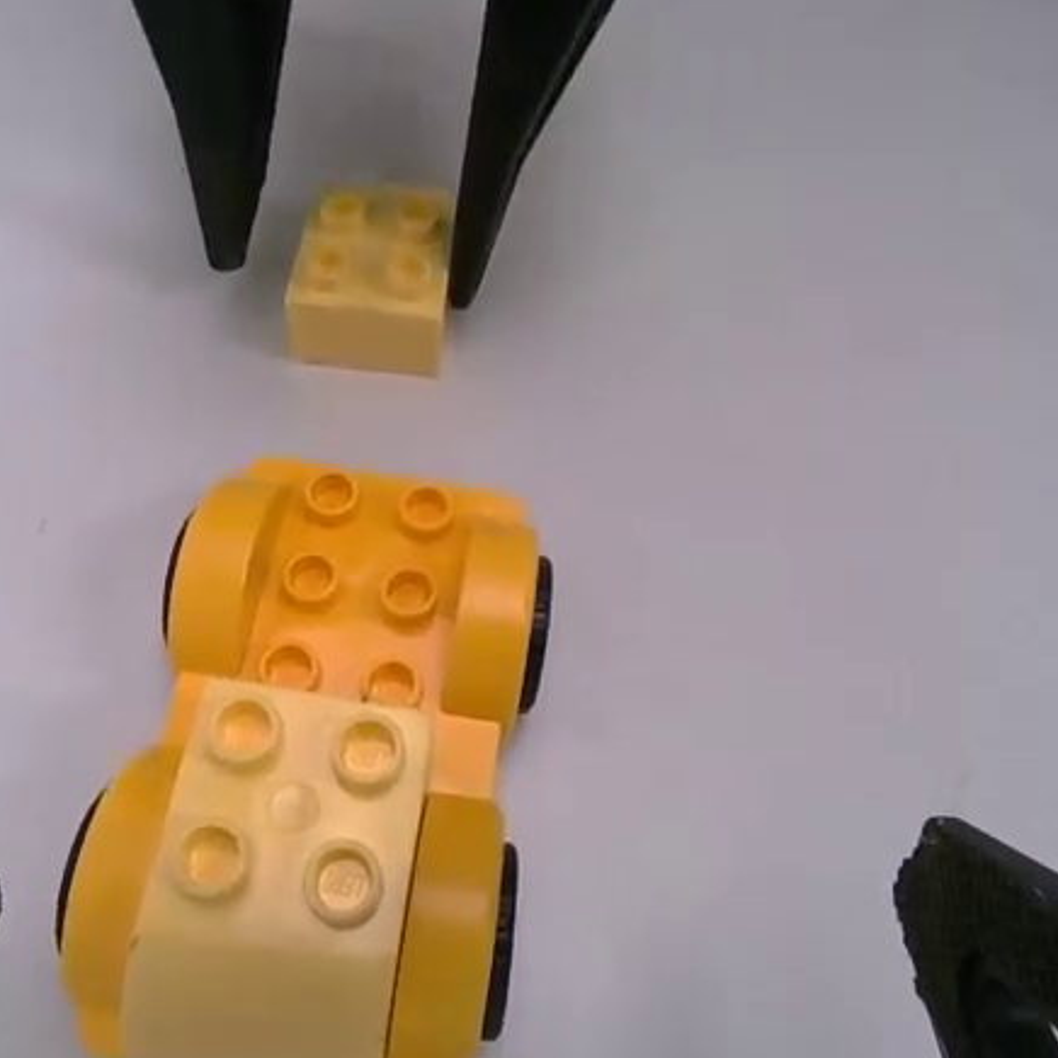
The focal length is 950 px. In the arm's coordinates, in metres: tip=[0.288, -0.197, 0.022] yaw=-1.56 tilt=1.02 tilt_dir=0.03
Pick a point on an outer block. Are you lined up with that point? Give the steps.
Outer block: pixel (275, 903)
Spot straight below the gripper: (449, 919)
Error right in the image ~ -0.020 m
Error up in the image ~ 0.001 m
Image right, in the arm's axes = (cos(yaw), sin(yaw)) = (cos(-1.56), sin(-1.56)) = (0.011, -1.000)
Image up, in the arm's axes = (-sin(yaw), cos(yaw)) = (1.000, 0.011)
Move = error right * image right + error up * image up = -0.020 * (0.011, -1.000) + 0.001 * (1.000, 0.011) = (0.001, 0.020) m
Goal = tip + move = (0.288, -0.197) + (0.001, 0.020) = (0.289, -0.177) m
Length of the move = sqrt(0.001**2 + 0.020**2) = 0.02002 m
Lined up (within 0.02 m)? 0.02002 >= 0.02, so no
